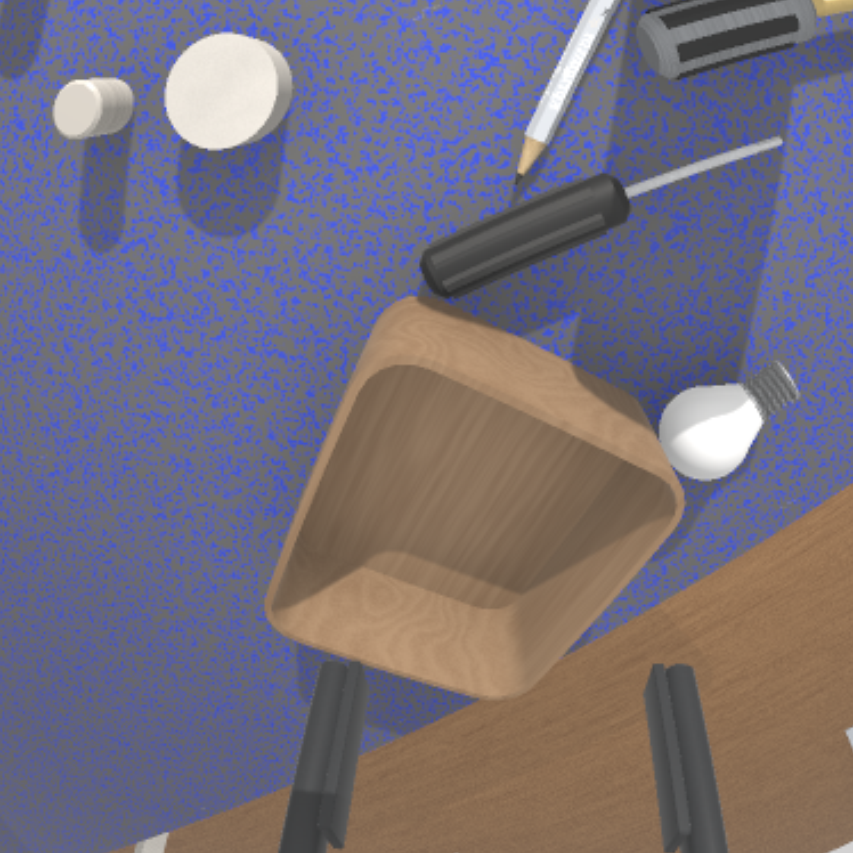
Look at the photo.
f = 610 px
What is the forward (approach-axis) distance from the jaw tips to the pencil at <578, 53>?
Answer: 13.6 centimeters
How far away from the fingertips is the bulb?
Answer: 13.2 centimeters
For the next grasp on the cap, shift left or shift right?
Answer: left
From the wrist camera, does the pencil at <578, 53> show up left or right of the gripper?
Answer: right
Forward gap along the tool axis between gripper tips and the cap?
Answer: 12.0 centimeters
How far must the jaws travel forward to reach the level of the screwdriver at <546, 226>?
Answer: 12.1 centimeters
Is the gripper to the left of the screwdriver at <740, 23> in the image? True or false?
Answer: true
